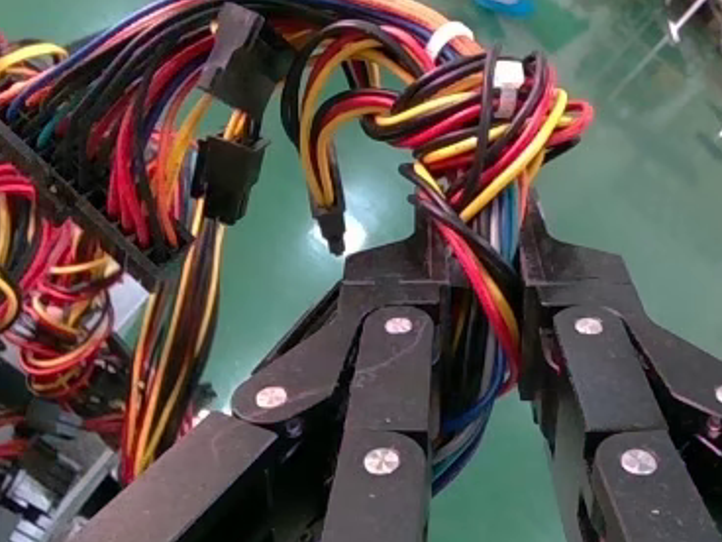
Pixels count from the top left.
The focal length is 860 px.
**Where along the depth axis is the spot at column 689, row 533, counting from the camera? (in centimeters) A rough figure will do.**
8 centimeters.

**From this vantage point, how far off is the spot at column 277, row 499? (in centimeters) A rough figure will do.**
10 centimeters.

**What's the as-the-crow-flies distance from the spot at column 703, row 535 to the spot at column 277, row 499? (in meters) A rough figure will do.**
0.05 meters.

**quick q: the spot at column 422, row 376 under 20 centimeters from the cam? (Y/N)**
Y.

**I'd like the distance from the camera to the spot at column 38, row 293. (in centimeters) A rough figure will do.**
28 centimeters.

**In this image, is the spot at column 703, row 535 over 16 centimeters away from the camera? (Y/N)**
N.

